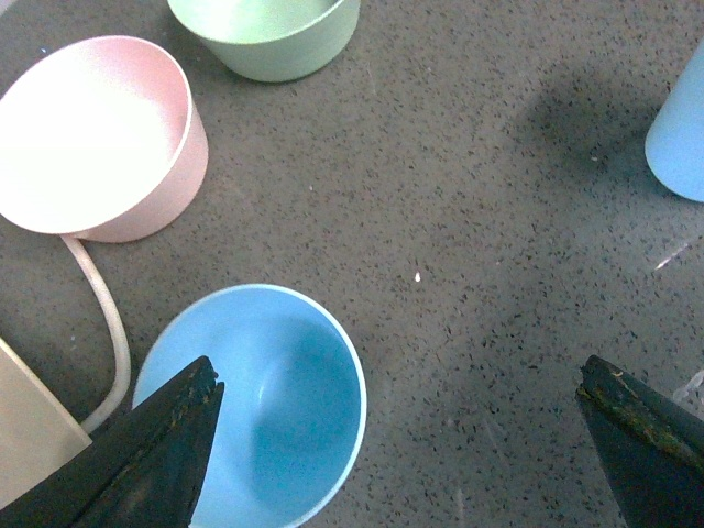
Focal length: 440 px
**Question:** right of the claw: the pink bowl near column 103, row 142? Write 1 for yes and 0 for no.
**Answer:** 0

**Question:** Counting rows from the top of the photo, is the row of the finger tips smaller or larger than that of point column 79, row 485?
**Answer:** Smaller

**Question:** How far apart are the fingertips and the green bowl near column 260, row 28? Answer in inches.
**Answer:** About 10.5 in

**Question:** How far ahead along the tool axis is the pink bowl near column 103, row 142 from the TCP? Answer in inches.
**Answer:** About 8.0 in

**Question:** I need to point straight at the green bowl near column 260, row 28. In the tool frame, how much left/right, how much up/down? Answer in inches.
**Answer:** Left 2.7 in, then up 2.5 in

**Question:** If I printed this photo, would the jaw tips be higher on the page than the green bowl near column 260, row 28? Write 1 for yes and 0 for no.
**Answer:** 0

